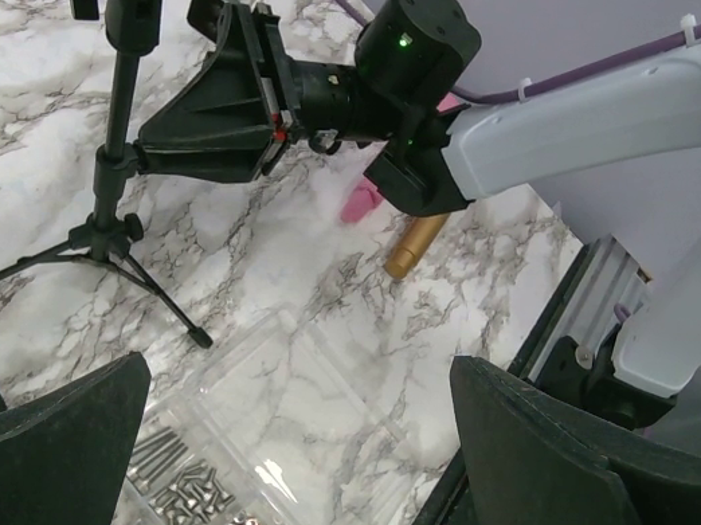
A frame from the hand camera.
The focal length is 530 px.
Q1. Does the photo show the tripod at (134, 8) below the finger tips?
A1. No.

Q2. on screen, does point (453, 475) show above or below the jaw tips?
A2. Point (453, 475) appears below the jaw tips in the frame.

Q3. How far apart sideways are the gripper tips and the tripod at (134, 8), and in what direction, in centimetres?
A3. That's 6.9 cm left.

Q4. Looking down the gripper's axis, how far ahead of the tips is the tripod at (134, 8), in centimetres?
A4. It's 14.1 cm.

